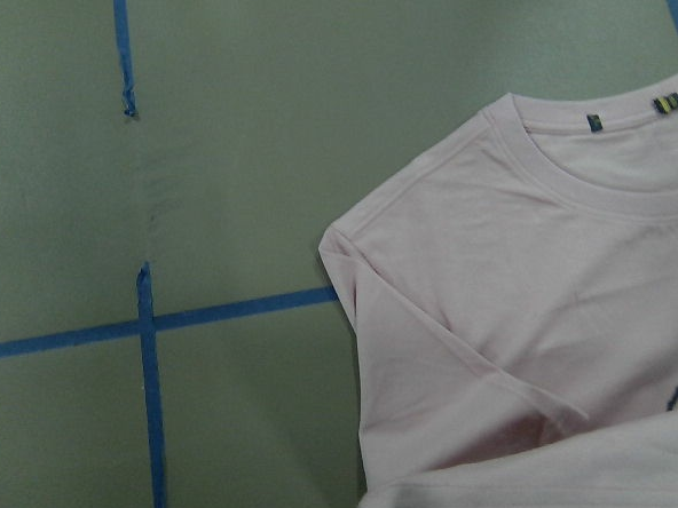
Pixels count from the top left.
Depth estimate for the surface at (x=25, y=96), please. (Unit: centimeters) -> 38.1 centimeters
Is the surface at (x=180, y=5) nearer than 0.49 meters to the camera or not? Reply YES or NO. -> YES
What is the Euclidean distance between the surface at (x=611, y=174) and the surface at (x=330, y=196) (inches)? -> 7.0 inches
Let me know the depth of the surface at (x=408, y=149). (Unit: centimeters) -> 34.7 centimeters
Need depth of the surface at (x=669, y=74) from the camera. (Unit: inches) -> 13.6 inches
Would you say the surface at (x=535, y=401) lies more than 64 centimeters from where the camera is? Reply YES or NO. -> NO
